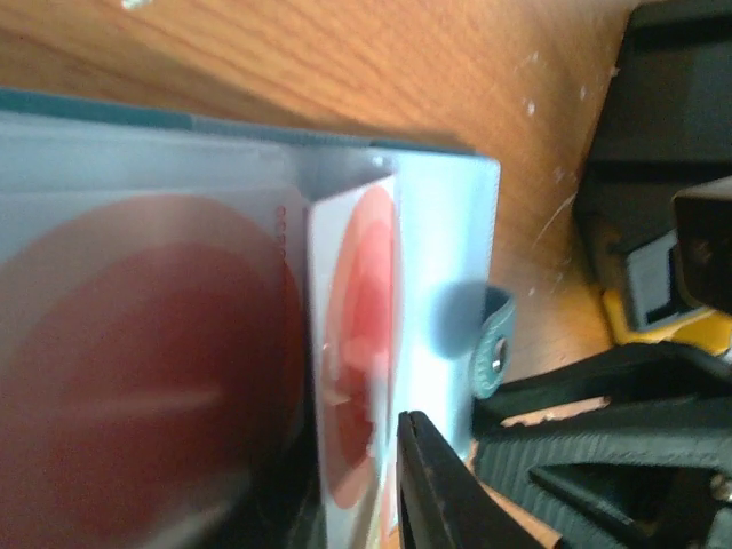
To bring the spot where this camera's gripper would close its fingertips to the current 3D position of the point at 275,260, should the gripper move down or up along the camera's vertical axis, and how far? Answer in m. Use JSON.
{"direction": "up", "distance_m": 0.038}

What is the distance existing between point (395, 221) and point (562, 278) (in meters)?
0.171

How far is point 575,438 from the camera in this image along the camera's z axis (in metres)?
0.124

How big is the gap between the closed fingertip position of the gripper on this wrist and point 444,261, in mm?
50

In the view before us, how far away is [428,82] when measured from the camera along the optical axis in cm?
11.5

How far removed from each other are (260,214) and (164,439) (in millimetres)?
40

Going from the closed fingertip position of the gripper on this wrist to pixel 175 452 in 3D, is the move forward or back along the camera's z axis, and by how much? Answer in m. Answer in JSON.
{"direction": "back", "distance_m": 0.022}

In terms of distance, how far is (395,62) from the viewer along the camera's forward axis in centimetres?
10.3

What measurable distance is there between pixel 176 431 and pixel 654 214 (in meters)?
0.217

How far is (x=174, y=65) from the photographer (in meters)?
0.065

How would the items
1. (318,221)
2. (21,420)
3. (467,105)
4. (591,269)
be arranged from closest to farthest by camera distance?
(21,420)
(318,221)
(467,105)
(591,269)

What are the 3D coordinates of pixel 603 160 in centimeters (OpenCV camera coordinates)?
(12.3, -5.9, 22.7)

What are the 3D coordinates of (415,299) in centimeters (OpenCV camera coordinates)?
(1.4, 0.6, 11.5)

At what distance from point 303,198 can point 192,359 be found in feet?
0.115

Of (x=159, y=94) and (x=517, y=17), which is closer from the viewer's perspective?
(x=159, y=94)

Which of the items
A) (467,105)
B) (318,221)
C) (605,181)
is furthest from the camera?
(605,181)

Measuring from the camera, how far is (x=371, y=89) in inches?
3.88

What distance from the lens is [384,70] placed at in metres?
0.101

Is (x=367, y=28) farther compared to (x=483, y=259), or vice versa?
(x=483, y=259)

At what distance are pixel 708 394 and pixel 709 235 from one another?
52 millimetres

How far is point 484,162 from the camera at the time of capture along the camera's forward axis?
12.6 cm

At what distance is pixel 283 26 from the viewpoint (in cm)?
7.8

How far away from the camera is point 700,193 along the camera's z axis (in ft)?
0.483

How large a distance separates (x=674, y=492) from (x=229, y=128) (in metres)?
0.154

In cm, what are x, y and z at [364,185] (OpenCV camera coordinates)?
(0.0, -1.8, 8.9)

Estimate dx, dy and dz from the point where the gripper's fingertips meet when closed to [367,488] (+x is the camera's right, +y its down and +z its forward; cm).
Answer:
(0.0, 1.4, 0.7)
